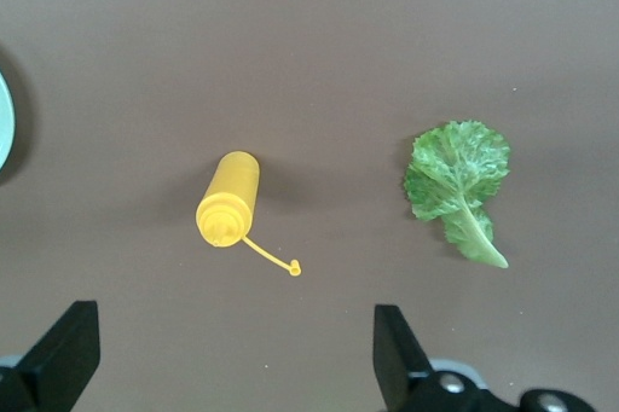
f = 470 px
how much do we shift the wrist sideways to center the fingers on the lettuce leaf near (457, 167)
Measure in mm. Right 215 millimetres
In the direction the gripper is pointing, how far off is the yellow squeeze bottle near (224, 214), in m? Approximately 0.219 metres
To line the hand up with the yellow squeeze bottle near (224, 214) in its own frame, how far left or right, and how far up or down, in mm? Left 26 millimetres, then down 23 millimetres
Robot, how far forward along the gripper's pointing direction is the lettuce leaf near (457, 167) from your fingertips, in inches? Approximately 13.4 inches
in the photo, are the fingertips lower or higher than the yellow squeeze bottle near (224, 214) Lower
